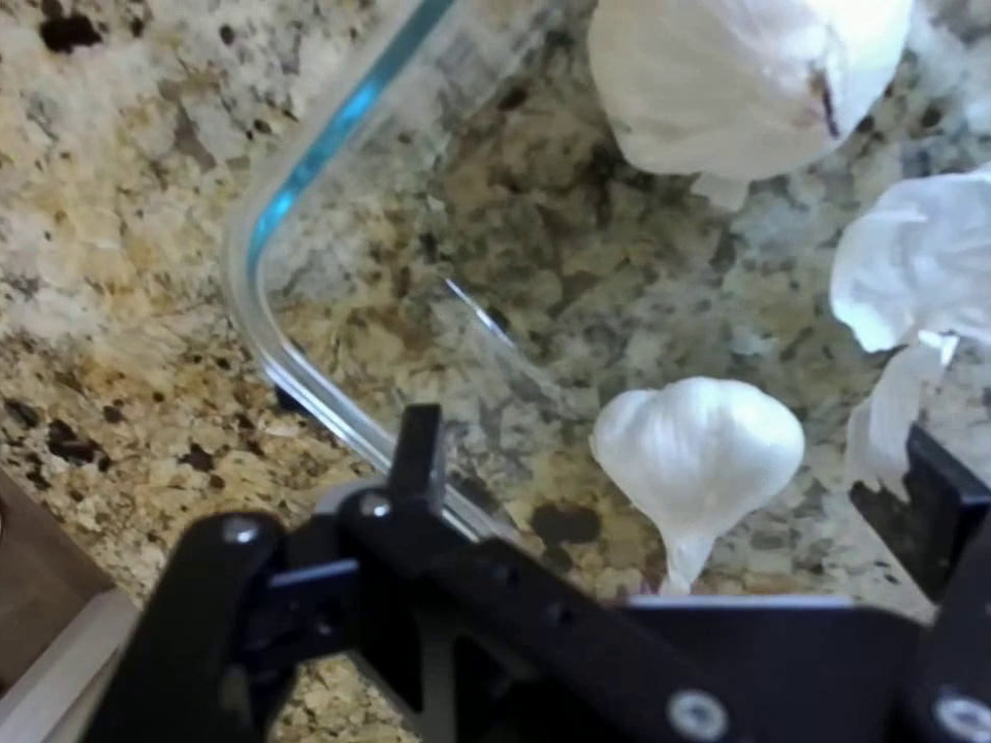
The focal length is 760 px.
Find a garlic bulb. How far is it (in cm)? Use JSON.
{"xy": [741, 81], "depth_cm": 14.3}
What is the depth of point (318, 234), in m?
0.218
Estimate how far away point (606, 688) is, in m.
0.071
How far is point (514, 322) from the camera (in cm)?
21.9
